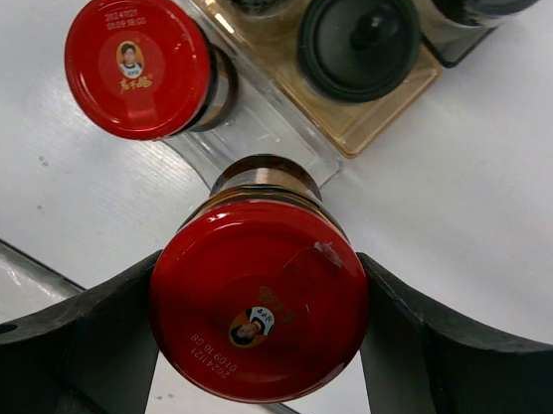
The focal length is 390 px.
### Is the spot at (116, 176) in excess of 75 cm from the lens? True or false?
False

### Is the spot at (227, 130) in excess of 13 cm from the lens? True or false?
True

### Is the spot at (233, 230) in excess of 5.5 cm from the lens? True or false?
True

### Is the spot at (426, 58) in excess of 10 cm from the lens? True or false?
True

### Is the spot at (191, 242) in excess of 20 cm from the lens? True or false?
False

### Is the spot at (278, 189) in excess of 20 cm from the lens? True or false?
False

